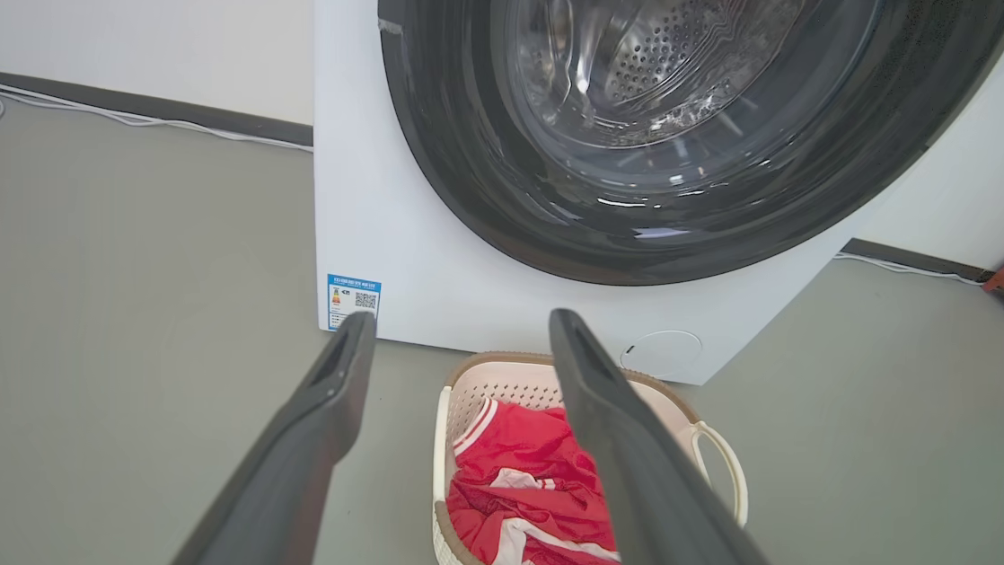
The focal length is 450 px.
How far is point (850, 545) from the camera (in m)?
0.671
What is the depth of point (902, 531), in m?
0.716
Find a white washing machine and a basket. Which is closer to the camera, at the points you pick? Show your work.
White washing machine: pixel (624, 121), depth ≈ 48.6 cm
Basket: pixel (512, 377), depth ≈ 57.6 cm
Depths: 48.6 < 57.6
Closer to the camera: white washing machine
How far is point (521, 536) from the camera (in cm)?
44.5
